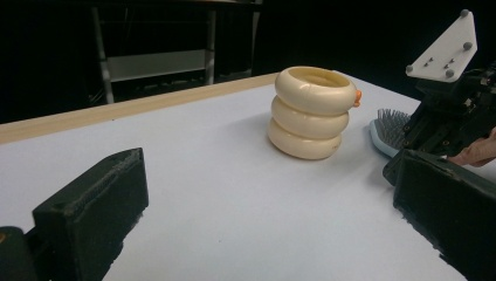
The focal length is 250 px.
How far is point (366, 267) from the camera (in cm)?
21.4
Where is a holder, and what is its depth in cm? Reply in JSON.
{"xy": [308, 110], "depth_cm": 29.6}
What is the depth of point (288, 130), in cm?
31.9
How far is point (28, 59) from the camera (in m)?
1.07
